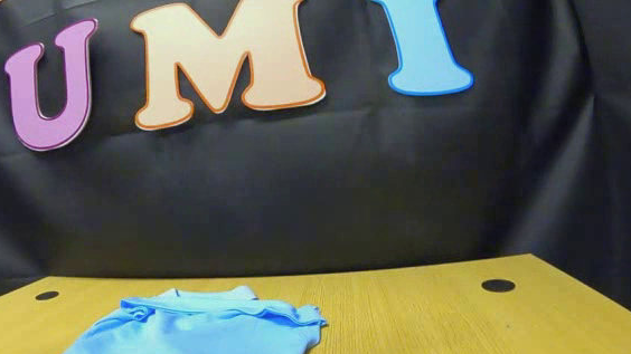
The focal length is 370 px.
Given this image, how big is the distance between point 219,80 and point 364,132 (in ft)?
0.955

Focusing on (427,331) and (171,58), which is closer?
(427,331)

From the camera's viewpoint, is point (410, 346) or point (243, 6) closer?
point (410, 346)

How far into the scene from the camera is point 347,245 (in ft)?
2.177

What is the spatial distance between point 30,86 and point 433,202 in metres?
0.918

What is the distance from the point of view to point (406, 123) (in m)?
0.650

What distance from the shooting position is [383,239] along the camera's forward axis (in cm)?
66.1

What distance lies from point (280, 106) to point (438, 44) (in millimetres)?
352

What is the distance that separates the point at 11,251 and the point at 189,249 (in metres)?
0.511

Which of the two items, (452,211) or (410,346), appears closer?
(410,346)

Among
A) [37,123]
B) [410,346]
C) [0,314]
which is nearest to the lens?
[410,346]

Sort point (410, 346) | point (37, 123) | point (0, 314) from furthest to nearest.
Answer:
point (37, 123) → point (0, 314) → point (410, 346)

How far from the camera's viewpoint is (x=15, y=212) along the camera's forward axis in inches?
24.69

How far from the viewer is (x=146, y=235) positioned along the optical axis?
2.160 feet

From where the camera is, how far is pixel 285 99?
0.653m

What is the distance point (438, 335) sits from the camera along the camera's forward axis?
35.4 cm

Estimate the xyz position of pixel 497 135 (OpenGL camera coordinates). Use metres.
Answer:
(0.362, 0.104, -0.647)

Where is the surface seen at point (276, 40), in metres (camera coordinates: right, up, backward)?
(-0.069, 0.307, -0.658)

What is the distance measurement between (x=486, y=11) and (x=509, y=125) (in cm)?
29.8

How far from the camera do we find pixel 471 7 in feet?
2.139

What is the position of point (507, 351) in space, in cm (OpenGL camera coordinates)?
(20.7, -19.5, -29.3)

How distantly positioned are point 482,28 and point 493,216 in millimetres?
449

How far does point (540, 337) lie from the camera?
30.1cm
